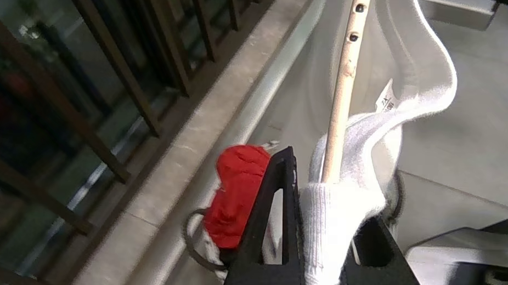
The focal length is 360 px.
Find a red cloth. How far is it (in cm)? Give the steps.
Position in the image: (243, 160)
Opposite edges: (214, 241), (248, 145)
Apparent size = √((248 − 214)² + (241 − 145)²) = 102 px
Physical size ≈ 20.9 cm
Distance = focal length × physical size / apparent size = 360 × 20.9 / 102 = 73.8 cm
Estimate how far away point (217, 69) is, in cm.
92.9
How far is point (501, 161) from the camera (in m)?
1.117
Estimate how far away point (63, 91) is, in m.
0.618
